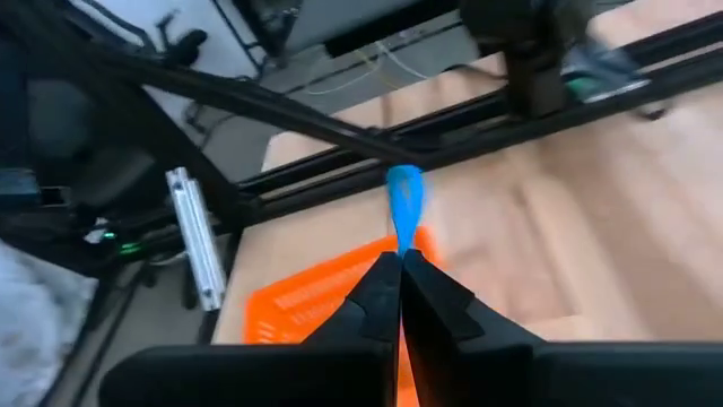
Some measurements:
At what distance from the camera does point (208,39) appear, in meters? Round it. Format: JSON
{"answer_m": 3.03}

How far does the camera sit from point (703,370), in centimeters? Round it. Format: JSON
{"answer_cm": 4}

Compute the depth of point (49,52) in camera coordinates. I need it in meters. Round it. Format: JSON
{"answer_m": 0.29}

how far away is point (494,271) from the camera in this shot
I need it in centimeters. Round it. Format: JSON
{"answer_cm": 29}

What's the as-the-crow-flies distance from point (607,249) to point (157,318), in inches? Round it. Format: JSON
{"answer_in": 76}

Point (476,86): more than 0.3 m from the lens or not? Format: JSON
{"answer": true}

